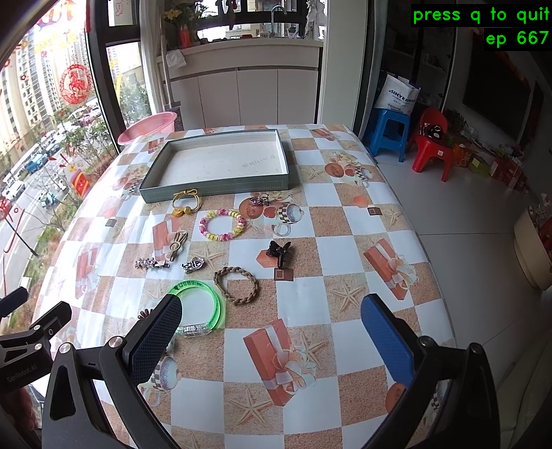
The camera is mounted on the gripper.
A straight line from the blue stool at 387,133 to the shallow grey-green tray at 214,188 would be 171 centimeters long.
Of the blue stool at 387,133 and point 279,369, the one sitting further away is the blue stool at 387,133.
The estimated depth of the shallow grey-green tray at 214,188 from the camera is 36 centimeters.
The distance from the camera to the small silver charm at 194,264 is 28 centimeters.
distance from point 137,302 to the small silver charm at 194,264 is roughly 10 centimeters
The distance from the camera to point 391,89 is 107 centimeters.
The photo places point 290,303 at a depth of 25 centimeters.
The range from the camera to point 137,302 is 24 centimeters.
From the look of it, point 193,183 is 35 centimeters from the camera.
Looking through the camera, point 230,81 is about 119 centimeters away.
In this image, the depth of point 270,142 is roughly 50 centimeters.
